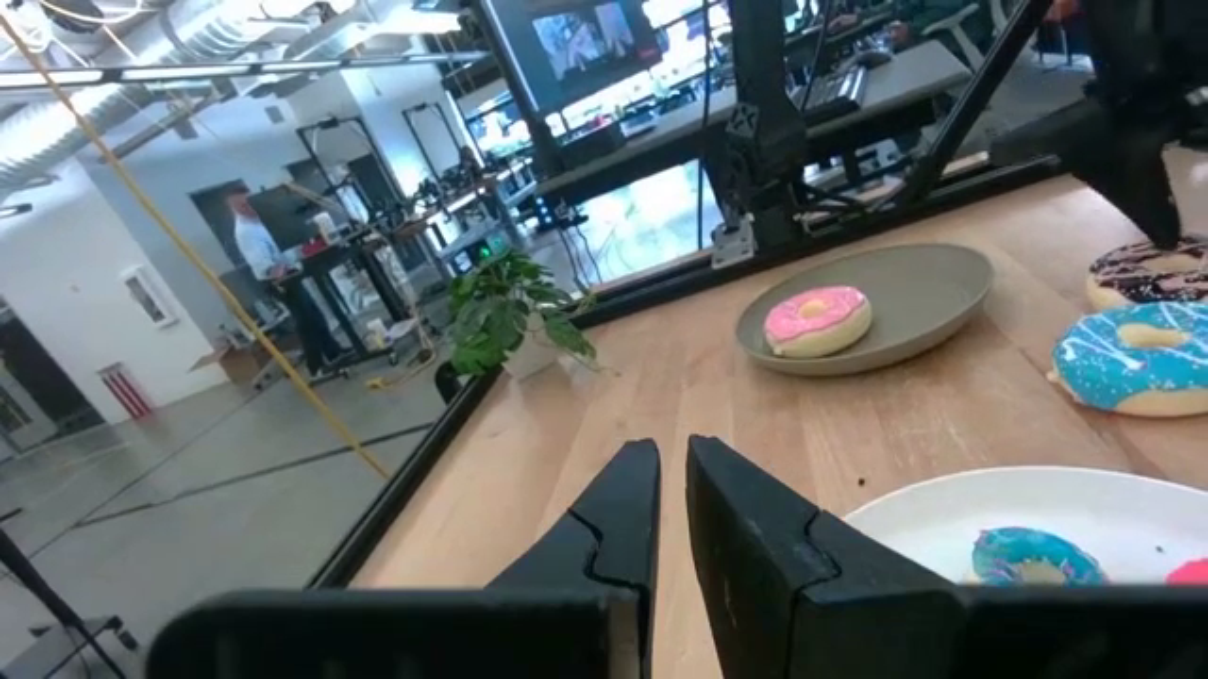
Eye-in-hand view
Is the measured width of the pink donut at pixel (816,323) above 3 cm?
[A] No
[B] Yes
-> B
In relation to the white plate at pixel (1129,517), is the pink donut right or left in the image?
[A] right
[B] left
-> B
To end up at the grey plate at pixel (925,283), does the white plate at pixel (1129,517) have to move farther from the camera or closer to it?
[A] farther
[B] closer
-> A
With the pink donut as the goal, is the required motion of the leafy plant to the left or to the right in the image?
[A] right
[B] left
-> A
For moving the white plate at pixel (1129,517) to the leafy plant, state the direction in the image: up or down.
[A] up
[B] down
-> A
